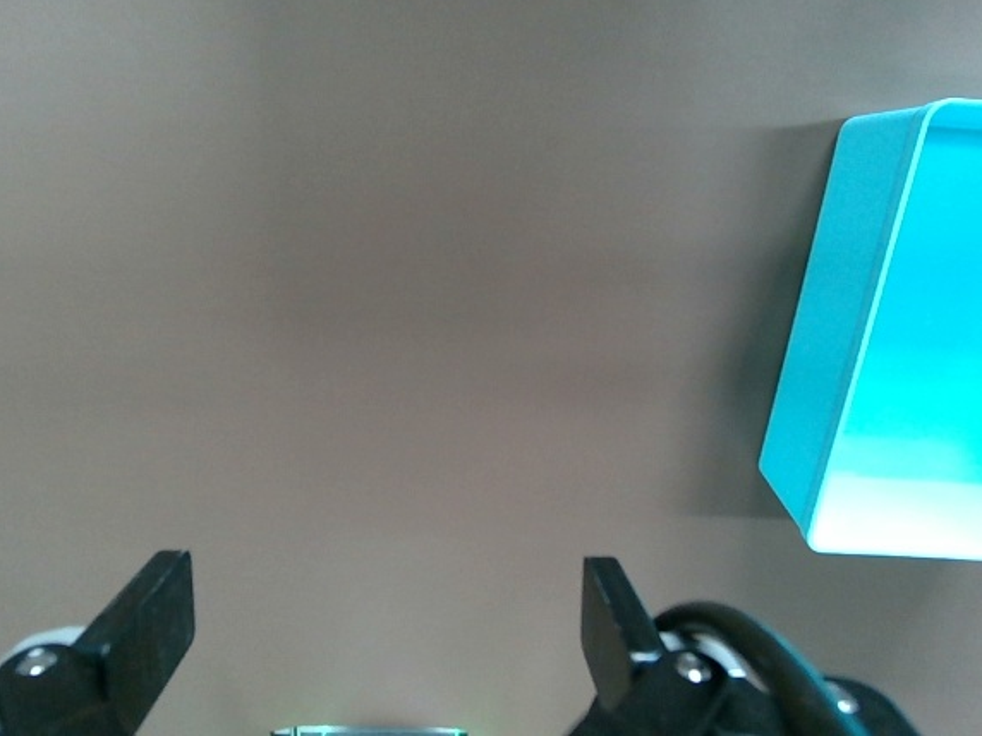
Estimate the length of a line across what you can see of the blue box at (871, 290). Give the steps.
Physical size ≈ 32.6 cm
Opposite edges: (871, 115), (871, 553)
Size in pixels = 553 - 115 = 438 px
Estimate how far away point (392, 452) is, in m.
0.566
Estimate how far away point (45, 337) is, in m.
0.531
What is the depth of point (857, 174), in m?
0.472
